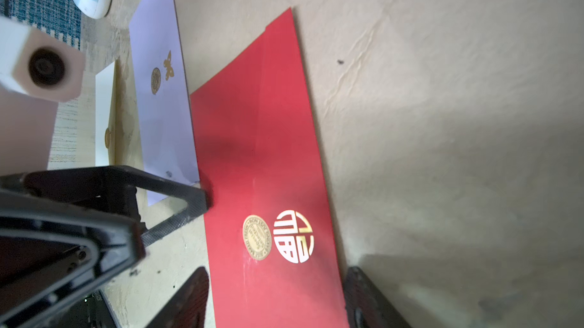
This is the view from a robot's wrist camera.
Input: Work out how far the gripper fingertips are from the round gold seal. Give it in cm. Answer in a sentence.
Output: It measures 4.2 cm.
